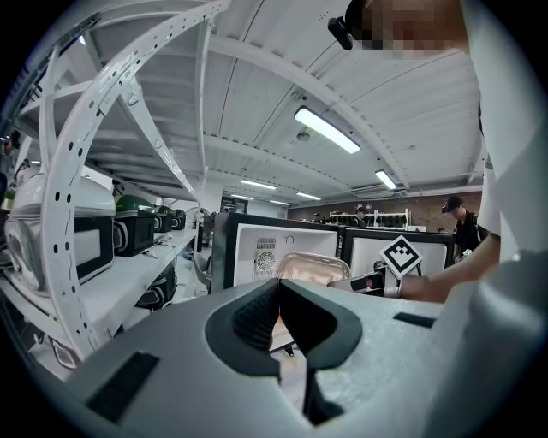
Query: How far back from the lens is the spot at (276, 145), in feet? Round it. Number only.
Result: 8
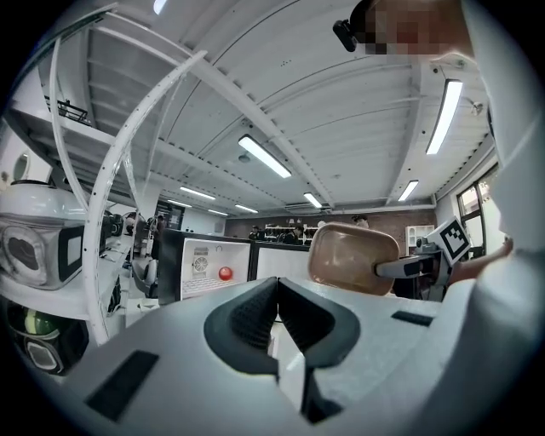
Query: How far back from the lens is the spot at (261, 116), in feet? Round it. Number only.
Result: 5
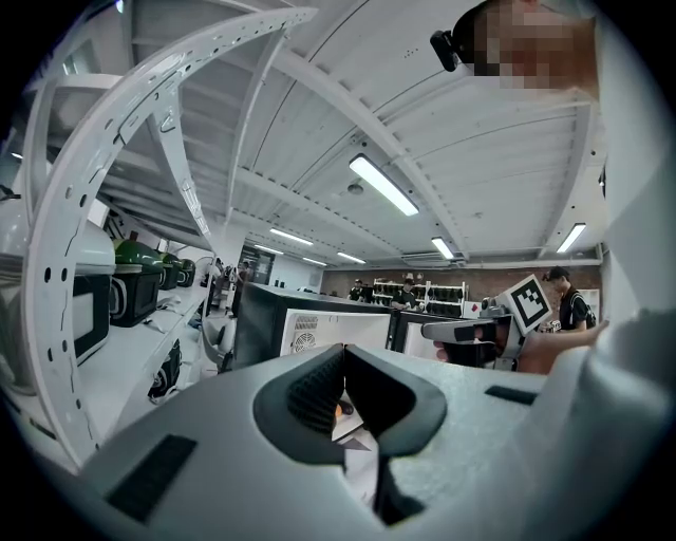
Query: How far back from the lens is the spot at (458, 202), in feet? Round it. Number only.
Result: 7
